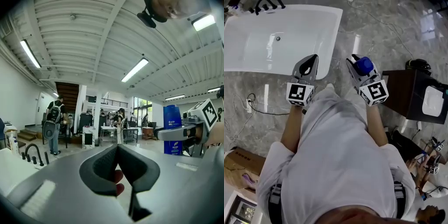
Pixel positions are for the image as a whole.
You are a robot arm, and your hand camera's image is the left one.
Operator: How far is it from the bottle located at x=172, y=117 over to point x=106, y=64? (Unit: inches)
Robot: 93.1 inches
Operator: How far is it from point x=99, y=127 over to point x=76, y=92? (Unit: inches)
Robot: 91.2 inches
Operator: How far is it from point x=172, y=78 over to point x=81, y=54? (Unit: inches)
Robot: 129.8 inches
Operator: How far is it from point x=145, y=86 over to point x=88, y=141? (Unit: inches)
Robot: 138.1 inches
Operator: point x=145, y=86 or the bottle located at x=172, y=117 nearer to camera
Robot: the bottle located at x=172, y=117
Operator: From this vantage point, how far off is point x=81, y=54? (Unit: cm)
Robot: 147.5 centimetres
